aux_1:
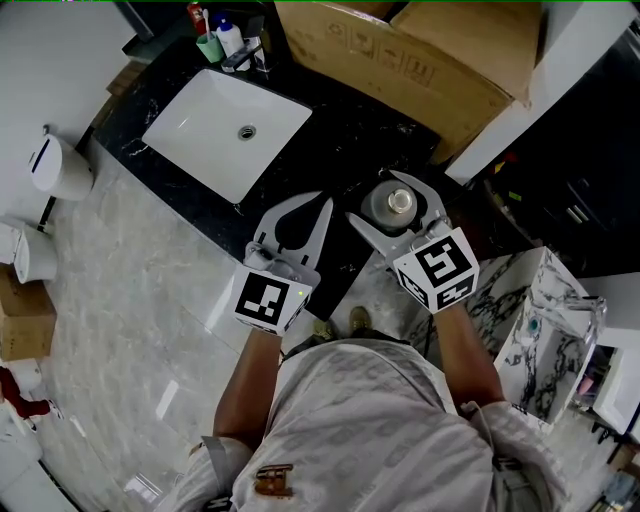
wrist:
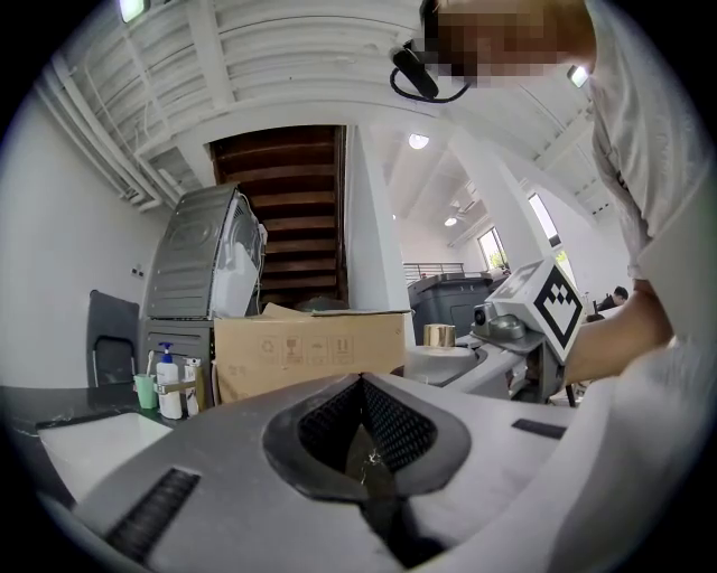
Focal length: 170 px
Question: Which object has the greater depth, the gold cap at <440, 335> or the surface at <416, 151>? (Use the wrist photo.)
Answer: The surface at <416, 151>.

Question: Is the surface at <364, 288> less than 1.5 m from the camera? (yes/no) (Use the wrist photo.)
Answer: Yes.

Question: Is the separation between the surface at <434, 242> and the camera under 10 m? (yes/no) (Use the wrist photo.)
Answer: Yes.

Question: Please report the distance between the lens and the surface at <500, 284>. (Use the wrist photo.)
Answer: 1.05 m.

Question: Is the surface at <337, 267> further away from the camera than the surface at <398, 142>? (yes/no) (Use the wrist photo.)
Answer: No.

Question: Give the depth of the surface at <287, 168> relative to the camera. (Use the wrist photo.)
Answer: 1.43 m.

